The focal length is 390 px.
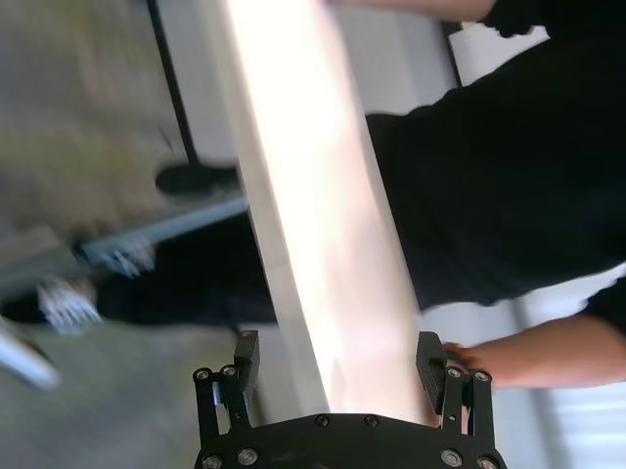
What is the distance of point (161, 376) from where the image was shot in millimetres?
1143

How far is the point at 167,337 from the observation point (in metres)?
1.204

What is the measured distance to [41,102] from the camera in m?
0.981

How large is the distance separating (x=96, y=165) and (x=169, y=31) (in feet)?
2.256

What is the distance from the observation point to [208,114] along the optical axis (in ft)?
4.725

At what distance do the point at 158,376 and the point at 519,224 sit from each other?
41.39 inches

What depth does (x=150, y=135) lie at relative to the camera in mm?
1351

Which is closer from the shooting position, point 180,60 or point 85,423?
point 85,423

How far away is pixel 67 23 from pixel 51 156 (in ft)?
1.488

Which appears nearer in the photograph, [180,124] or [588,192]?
[588,192]

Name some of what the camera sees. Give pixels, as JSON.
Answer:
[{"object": "tabletop", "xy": [323, 245]}]

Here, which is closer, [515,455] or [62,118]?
[62,118]

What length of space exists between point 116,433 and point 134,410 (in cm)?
7.2

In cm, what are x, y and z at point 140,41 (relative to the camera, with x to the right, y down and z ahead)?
(-64.4, -72.9, 142.6)

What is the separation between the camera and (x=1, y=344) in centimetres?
71.5

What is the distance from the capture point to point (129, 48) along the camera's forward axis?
135.9 cm

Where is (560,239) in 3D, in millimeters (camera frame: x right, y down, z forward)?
(318, 4, 490)

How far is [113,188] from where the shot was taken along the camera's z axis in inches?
44.98
